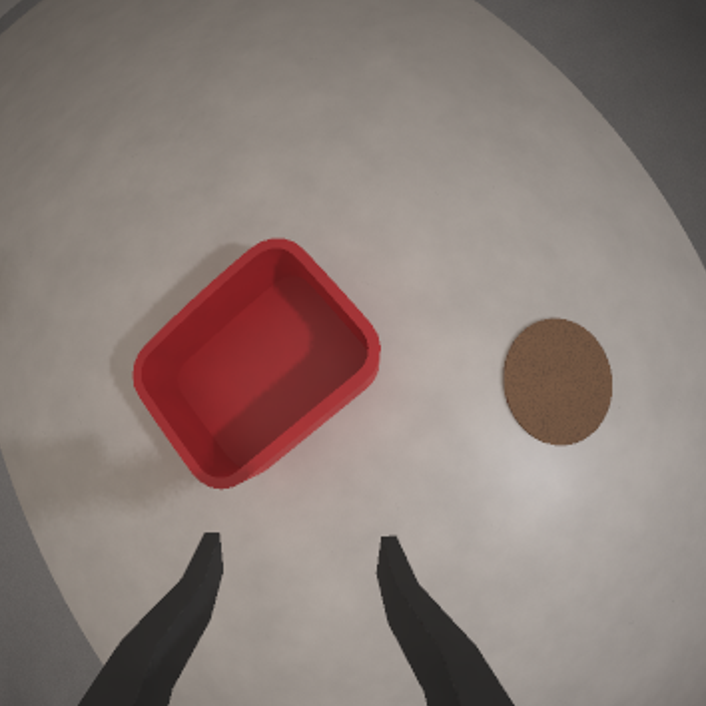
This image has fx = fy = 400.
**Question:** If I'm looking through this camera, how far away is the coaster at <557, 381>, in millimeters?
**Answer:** 298 millimeters

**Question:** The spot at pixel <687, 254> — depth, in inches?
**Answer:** 12.4 inches

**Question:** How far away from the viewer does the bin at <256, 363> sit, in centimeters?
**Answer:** 31.4 centimeters

